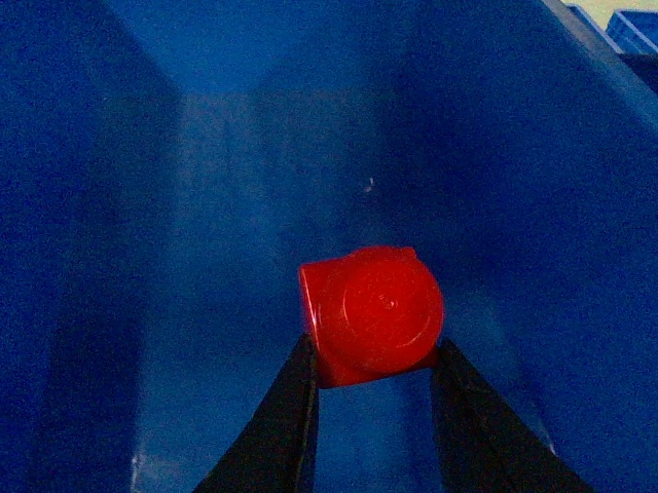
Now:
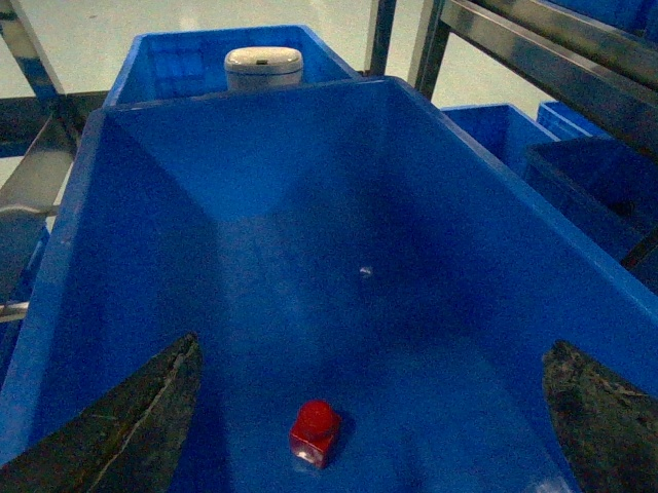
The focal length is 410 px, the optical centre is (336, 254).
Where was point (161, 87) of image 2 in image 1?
out of view
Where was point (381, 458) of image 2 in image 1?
[342, 434]
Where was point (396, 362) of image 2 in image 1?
hidden
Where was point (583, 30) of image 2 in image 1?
out of view
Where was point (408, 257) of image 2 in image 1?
[420, 176]
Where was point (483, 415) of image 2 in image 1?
hidden
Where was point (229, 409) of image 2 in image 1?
[153, 339]
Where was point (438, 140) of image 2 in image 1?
[499, 6]
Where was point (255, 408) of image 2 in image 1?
[187, 343]
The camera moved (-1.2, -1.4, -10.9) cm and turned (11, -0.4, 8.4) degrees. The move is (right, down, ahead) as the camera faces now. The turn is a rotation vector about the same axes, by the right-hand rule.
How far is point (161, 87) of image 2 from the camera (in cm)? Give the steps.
Same point in image 1: out of view, so can't triangulate
Estimated depth ≈ 81.0 cm
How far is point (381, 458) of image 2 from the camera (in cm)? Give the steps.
Same point in image 1: (342, 434)
Lens distortion: small
With the camera's turn undone = (342, 434) rotated by (-11, 0.4, -8.4) degrees = (381, 534)
Disparity in y = 534 - 458 = 76 px
Pixels from centre = 534 - 254 = 280 px
Depth = (focal length · move down - pixels from centre · move ahead) / disparity = (410 · (-1.4) - 280 · (-10.9)) / 76 = (-574 - (-3052)) / 76 = 2478 / 76 = 32.6 cm
